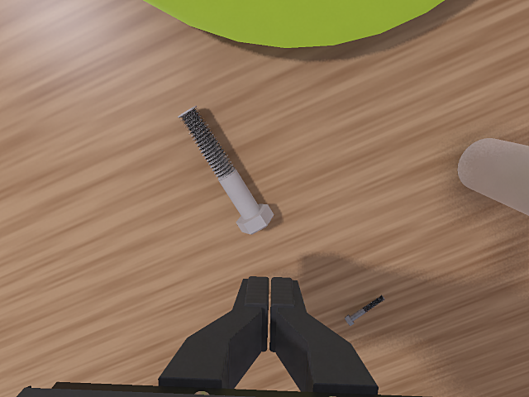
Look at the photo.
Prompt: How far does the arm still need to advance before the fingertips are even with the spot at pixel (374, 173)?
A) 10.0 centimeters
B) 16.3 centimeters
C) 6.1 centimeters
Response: C

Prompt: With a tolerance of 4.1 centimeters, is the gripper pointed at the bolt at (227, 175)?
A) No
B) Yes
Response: A

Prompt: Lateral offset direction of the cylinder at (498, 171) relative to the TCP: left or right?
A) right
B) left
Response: A

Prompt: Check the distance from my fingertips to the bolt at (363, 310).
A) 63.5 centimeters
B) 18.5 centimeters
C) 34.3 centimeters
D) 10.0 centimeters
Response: D

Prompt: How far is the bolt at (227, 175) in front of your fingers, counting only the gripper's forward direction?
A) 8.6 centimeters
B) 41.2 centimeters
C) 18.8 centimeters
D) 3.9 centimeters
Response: D

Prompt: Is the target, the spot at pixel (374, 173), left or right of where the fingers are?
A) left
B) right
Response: B

